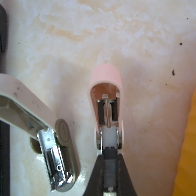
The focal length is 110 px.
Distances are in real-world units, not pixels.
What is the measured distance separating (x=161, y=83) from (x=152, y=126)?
4.7 centimetres

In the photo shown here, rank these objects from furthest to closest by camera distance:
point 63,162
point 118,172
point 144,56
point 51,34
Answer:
point 51,34
point 144,56
point 63,162
point 118,172

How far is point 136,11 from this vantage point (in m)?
0.14

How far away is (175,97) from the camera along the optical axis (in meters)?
0.12

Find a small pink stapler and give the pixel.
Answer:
(106,79)

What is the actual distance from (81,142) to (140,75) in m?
0.10

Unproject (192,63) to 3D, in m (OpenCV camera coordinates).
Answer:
(0.112, -0.038, 0.120)

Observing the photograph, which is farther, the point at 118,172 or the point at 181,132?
the point at 181,132

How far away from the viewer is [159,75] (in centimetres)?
12.3

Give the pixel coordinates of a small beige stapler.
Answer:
(21, 109)

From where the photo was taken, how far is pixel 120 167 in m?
0.07

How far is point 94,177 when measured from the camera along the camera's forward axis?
0.07 m

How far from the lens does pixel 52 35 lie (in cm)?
14.9

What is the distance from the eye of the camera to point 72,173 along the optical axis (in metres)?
0.11

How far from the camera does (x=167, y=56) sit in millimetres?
125

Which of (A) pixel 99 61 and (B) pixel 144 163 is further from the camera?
(A) pixel 99 61

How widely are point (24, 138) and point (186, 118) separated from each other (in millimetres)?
183

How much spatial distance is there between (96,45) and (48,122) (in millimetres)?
100

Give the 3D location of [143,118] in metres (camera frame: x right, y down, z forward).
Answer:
(0.051, 0.022, 0.119)
